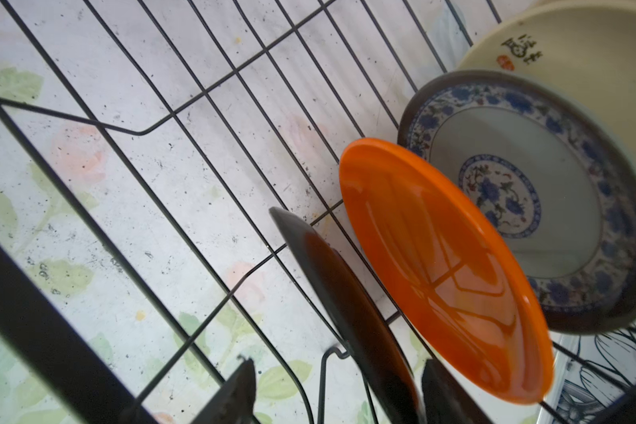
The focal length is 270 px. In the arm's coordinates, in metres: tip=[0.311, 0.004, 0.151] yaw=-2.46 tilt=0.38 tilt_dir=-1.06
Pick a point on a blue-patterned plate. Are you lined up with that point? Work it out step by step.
Blue-patterned plate: at (535, 162)
Where the gripper would land: (326, 268)
Error right in the image ≈ 0.099 m
Error up in the image ≈ 0.074 m
Image right, in the arm's axes = (cos(yaw), sin(yaw)) = (cos(-2.46), sin(-2.46)) = (-0.777, -0.630)
Image up, in the arm's axes = (-sin(yaw), cos(yaw)) = (0.630, -0.777)
Move = error right * image right + error up * image up = 0.099 * (-0.777, -0.630) + 0.074 * (0.630, -0.777) = (-0.030, -0.120) m
New position = tip + move = (0.311, 0.004) + (-0.030, -0.120) = (0.281, -0.116) m
Length of the move = sqrt((-0.030)^2 + (-0.120)^2) = 0.124 m
Lined up (within 0.02 m)? 0.124 >= 0.02, so no
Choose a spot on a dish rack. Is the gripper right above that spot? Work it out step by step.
Dish rack: at (125, 418)
Where the gripper would land: (326, 268)
Error right in the image ≈ -0.065 m
Error up in the image ≈ -0.004 m
Image right, in the arm's axes = (cos(yaw), sin(yaw)) = (cos(-2.46), sin(-2.46)) = (-0.777, -0.630)
Image up, in the arm's axes = (-sin(yaw), cos(yaw)) = (0.630, -0.777)
Move = error right * image right + error up * image up = -0.065 * (-0.777, -0.630) + (-0.004) * (0.630, -0.777) = (0.048, 0.044) m
New position = tip + move = (0.311, 0.004) + (0.048, 0.044) = (0.359, 0.048) m
Length of the move = sqrt(0.048^2 + 0.044^2) = 0.065 m
Lined up (within 0.02 m)? 0.065 >= 0.02, so no
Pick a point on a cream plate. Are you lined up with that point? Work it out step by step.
Cream plate: at (631, 59)
Where the gripper would land: (326, 268)
Error right in the image ≈ 0.121 m
Error up in the image ≈ 0.110 m
Image right, in the arm's axes = (cos(yaw), sin(yaw)) = (cos(-2.46), sin(-2.46)) = (-0.777, -0.630)
Image up, in the arm's axes = (-sin(yaw), cos(yaw)) = (0.630, -0.777)
Move = error right * image right + error up * image up = 0.121 * (-0.777, -0.630) + 0.110 * (0.630, -0.777) = (-0.025, -0.162) m
New position = tip + move = (0.311, 0.004) + (-0.025, -0.162) = (0.286, -0.158) m
Length of the move = sqrt((-0.025)^2 + (-0.162)^2) = 0.164 m
Lined up (within 0.02 m)? 0.164 >= 0.02, so no
